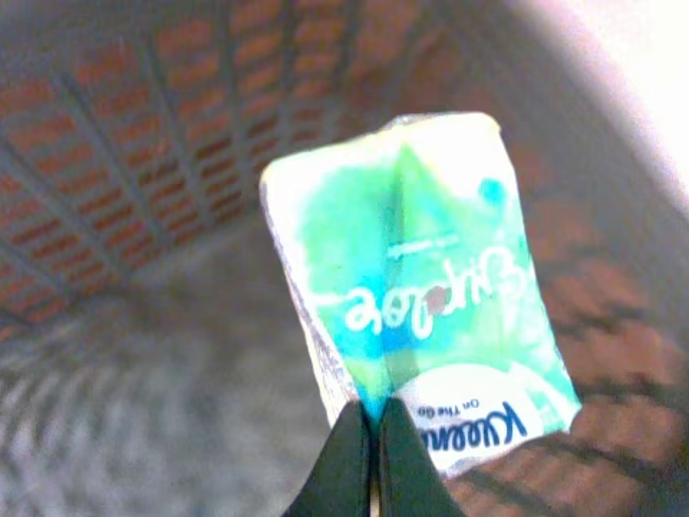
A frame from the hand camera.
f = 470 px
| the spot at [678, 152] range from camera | 45.4 centimetres |
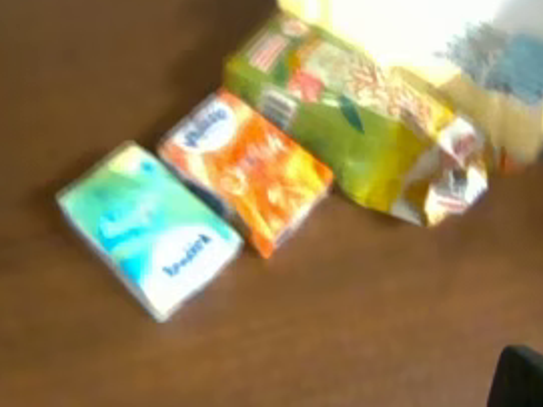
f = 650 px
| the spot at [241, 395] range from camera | 30.5 centimetres |
